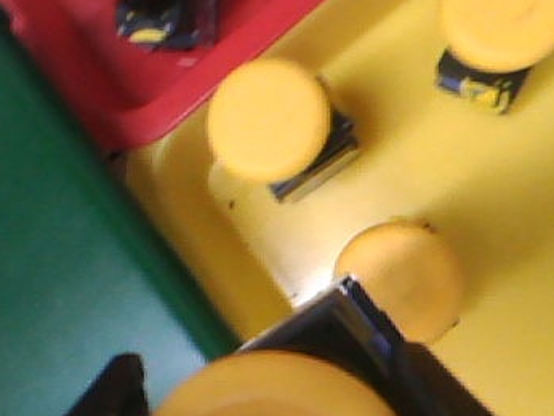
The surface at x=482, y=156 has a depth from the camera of 30.4 cm.
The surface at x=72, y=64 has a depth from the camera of 31.1 cm.
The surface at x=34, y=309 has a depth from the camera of 26.1 cm.
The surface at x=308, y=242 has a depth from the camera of 31.0 cm.
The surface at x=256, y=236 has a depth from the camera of 31.3 cm.
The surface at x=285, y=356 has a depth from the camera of 9.7 cm.
